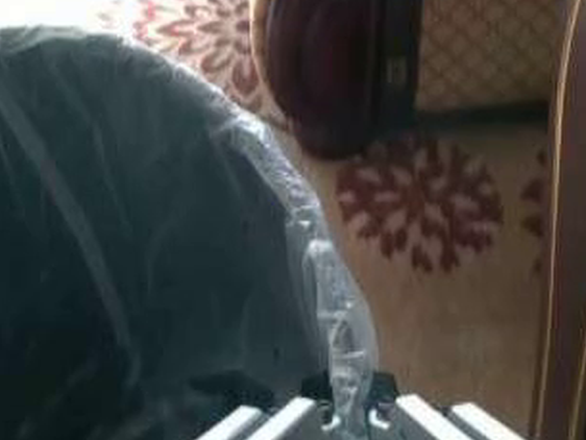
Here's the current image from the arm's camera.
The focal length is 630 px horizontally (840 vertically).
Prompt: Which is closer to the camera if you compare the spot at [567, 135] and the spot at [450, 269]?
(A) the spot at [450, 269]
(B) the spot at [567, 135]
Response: (B) the spot at [567, 135]

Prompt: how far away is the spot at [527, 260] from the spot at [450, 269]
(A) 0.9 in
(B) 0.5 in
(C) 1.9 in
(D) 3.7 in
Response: (D) 3.7 in

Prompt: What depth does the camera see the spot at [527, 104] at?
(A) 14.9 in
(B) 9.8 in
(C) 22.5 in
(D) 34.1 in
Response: (D) 34.1 in

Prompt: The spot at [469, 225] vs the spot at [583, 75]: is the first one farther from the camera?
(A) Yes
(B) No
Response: (A) Yes

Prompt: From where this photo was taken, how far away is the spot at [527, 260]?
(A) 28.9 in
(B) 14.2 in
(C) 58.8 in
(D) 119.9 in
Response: (A) 28.9 in

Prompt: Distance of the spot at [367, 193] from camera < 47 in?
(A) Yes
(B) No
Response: (A) Yes

